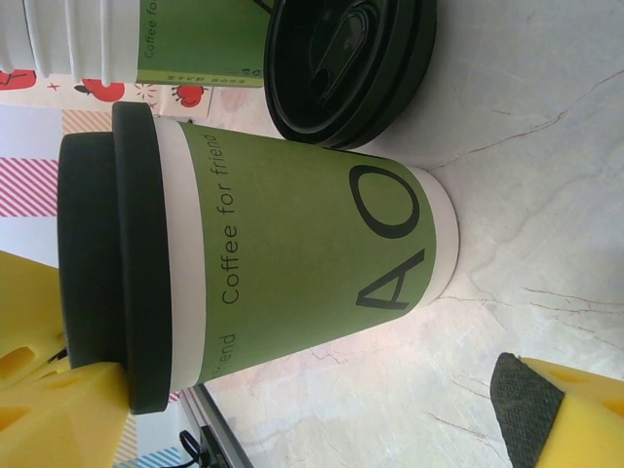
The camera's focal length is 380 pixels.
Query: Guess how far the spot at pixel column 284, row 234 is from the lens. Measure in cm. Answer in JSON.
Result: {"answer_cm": 9.7}
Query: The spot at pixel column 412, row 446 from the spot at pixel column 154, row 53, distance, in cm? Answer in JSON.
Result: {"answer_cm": 23.0}
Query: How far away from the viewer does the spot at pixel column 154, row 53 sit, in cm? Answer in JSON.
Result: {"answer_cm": 20.1}
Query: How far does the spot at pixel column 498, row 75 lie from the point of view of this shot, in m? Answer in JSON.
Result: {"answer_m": 0.123}
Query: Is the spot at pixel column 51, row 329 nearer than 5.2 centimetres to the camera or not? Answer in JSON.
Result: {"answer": false}
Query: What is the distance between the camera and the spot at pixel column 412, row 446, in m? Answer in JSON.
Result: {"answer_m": 0.166}
